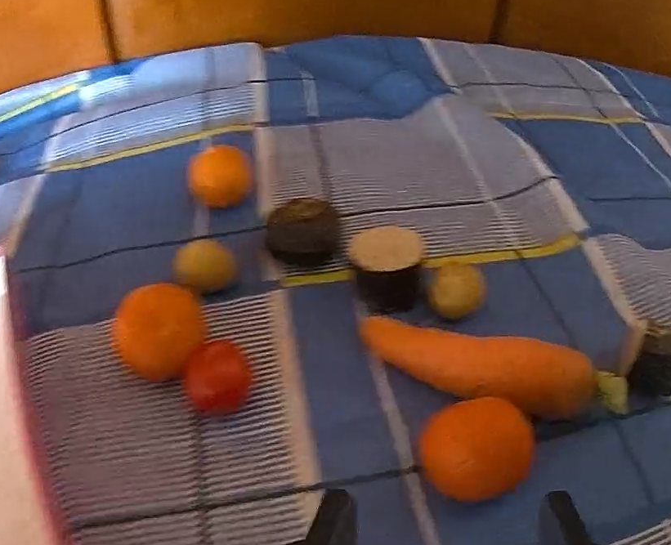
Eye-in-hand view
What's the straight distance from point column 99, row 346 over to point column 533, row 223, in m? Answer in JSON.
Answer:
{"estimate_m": 0.25}
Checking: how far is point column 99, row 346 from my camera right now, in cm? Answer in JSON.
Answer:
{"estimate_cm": 23}
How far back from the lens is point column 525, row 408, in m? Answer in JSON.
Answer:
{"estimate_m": 0.18}
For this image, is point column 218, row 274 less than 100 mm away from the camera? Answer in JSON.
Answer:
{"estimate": false}
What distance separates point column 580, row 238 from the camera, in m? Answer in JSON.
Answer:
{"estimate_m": 0.26}
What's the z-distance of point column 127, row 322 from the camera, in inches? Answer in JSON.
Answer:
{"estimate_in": 8}
